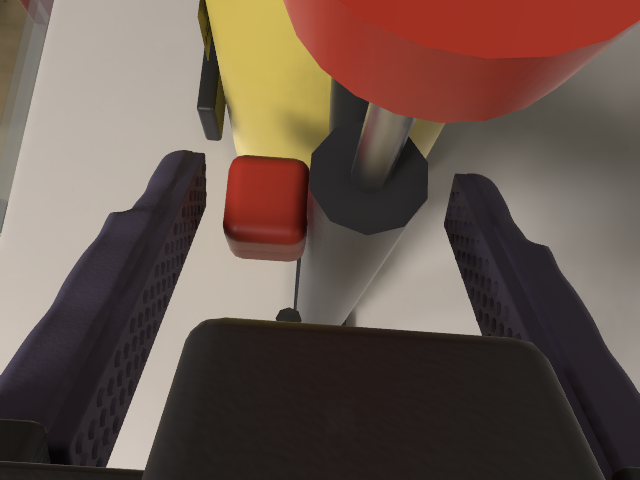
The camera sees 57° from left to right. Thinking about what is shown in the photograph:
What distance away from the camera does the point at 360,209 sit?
122 millimetres

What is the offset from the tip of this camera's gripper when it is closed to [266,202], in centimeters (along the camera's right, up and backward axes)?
(-1.5, -0.6, 3.0)

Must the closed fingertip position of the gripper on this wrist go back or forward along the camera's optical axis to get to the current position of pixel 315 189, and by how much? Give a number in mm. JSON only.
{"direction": "back", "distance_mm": 45}

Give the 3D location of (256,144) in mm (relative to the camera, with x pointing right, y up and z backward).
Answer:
(-28, 42, -263)

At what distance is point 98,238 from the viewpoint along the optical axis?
0.393 feet

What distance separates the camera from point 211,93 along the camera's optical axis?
0.258 metres

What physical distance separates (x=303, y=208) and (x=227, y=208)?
0.018 metres

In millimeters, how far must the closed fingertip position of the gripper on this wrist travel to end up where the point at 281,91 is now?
52

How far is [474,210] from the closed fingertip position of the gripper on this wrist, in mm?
43

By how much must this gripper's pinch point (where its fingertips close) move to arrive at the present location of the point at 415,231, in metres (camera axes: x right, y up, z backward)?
(0.051, -0.010, -0.164)

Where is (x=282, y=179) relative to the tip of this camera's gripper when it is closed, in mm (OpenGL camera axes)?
(-11, 0, 28)

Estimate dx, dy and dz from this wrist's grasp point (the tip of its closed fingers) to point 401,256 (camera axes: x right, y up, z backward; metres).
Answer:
(0.043, -0.023, -0.160)

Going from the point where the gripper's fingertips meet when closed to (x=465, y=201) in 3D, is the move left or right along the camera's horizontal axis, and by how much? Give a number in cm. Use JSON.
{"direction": "right", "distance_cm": 3.5}

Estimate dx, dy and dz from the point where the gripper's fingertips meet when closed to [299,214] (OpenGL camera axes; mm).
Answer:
(-7, -8, 29)

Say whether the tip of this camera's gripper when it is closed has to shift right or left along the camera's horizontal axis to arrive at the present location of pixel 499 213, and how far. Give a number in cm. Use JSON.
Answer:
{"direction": "right", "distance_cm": 4.1}

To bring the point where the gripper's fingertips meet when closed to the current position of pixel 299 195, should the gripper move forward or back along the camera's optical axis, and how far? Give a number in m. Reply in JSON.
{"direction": "back", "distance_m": 0.028}

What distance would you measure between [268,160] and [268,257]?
2.6 centimetres

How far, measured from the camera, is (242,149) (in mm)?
293

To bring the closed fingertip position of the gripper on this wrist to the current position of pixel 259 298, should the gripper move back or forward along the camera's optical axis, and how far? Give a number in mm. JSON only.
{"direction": "forward", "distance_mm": 149}

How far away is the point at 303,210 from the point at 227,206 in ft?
0.059
